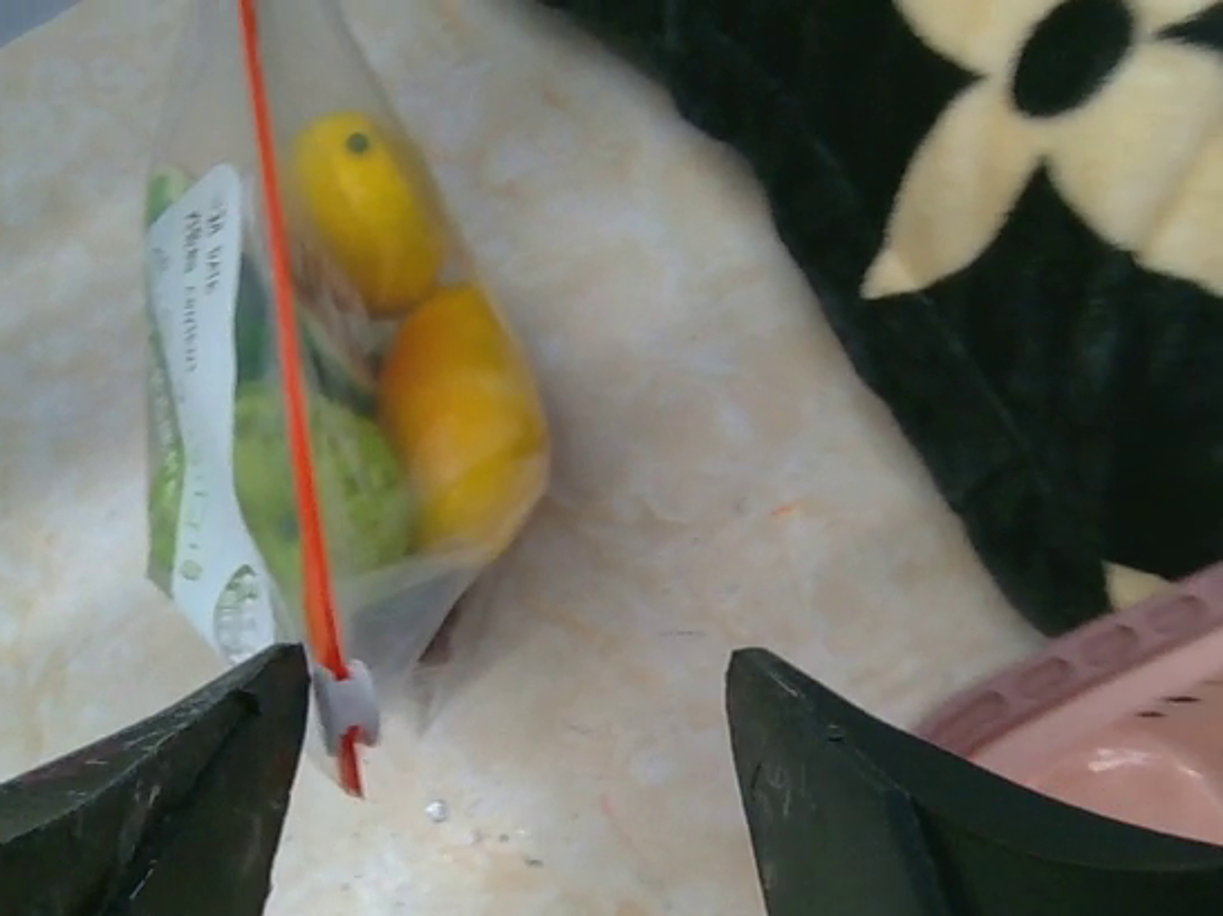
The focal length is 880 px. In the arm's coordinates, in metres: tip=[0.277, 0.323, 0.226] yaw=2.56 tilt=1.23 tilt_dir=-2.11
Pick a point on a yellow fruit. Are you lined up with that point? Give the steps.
Yellow fruit: pixel (359, 189)
Where the gripper would land, going straight down: (584, 779)
Offset right in the picture ≈ -0.063 m
Offset up in the picture ≈ 0.174 m
Picture right, in the arm's axes = (cos(yaw), sin(yaw)) = (cos(2.56), sin(2.56)) = (-0.836, 0.549)
Picture up, in the arm's axes = (-sin(yaw), cos(yaw)) = (-0.549, -0.836)
Move = offset right × picture right + offset up × picture up = -0.063 × (-0.836, 0.549) + 0.174 × (-0.549, -0.836) = (-0.043, -0.180) m
Goal = tip + move = (0.277, 0.323) + (-0.043, -0.180) = (0.234, 0.143) m
Length of the move = √((-0.043)² + (-0.180)²) = 0.185 m
Lined up (within 0.02 m)? 0.185 ≥ 0.02, so no
